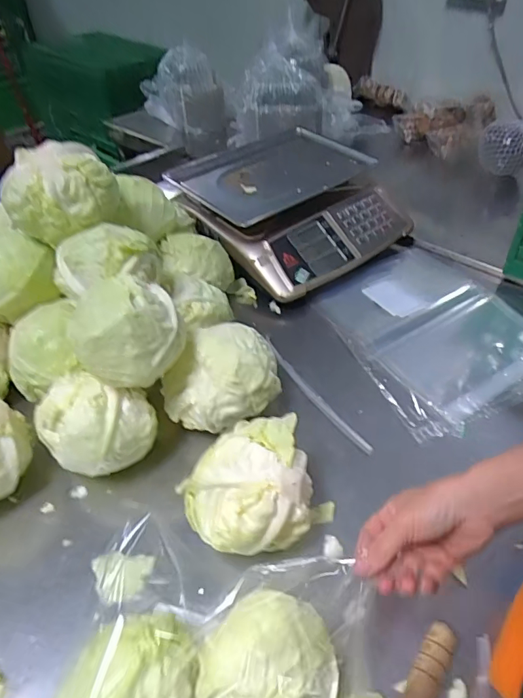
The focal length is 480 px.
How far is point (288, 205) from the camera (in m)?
0.841
